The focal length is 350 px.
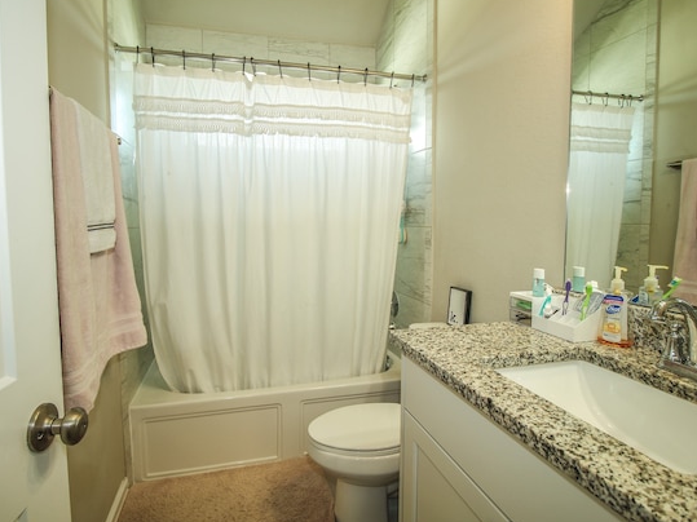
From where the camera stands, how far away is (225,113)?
67.3 inches

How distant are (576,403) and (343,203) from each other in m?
1.36

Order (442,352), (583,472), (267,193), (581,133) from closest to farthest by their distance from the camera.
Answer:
(583,472), (442,352), (581,133), (267,193)

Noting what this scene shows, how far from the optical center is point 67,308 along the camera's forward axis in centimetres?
77

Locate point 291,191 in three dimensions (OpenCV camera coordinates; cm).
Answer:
(-31, -37, 185)

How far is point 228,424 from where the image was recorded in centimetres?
175

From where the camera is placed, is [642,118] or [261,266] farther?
[261,266]

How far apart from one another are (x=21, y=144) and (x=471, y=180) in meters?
1.55

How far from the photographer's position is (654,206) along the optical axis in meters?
0.95

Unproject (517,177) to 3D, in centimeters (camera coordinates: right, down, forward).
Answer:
(65, -32, 137)

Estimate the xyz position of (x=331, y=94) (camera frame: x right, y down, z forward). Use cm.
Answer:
(-10, -90, 187)

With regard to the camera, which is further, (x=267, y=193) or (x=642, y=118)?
(x=267, y=193)

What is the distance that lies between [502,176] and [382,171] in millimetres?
696

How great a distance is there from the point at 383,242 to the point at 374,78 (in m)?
1.41

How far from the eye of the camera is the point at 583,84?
1.15 m

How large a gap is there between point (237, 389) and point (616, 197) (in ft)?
5.97

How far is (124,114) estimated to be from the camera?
171 cm

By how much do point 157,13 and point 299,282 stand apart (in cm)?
212

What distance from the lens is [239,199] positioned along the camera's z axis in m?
1.79

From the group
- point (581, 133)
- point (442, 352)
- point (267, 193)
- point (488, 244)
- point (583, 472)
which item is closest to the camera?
point (583, 472)

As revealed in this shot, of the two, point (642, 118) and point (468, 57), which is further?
point (468, 57)

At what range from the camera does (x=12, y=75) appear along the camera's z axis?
49 centimetres

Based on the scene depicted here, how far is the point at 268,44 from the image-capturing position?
255 centimetres
